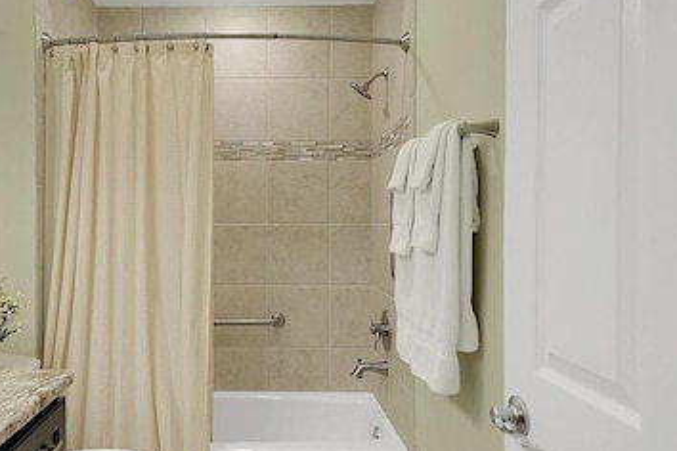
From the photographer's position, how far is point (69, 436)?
7.08 ft

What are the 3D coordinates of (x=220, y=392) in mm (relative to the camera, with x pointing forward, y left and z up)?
(2981, 608, -857)

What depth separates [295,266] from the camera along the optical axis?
3.08 metres

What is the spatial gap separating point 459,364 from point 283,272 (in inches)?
57.1

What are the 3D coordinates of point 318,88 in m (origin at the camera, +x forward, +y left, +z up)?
(3.10, 0.12, 0.70)

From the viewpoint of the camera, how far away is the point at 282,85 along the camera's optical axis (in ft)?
10.1

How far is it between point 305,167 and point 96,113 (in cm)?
116

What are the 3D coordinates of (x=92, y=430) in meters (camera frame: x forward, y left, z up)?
(2.17, 0.94, -0.79)

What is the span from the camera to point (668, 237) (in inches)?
27.3

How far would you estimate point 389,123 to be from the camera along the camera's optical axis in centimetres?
276

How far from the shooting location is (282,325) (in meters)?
3.05

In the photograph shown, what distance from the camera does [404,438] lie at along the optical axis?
240cm

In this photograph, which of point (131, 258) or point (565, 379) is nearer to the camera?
point (565, 379)

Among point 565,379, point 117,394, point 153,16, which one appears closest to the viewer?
point 565,379

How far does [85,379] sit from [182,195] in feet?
2.61

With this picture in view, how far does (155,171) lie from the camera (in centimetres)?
224

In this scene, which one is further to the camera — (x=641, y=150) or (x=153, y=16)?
(x=153, y=16)

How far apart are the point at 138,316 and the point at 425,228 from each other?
115 cm

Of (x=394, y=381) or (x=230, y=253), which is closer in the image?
(x=394, y=381)

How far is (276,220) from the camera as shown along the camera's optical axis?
308cm

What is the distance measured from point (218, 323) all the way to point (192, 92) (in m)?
1.23

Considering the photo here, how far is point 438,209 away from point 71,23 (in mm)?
1967

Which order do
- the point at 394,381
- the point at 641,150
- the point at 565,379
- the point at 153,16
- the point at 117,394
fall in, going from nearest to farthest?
the point at 641,150 < the point at 565,379 < the point at 117,394 < the point at 394,381 < the point at 153,16
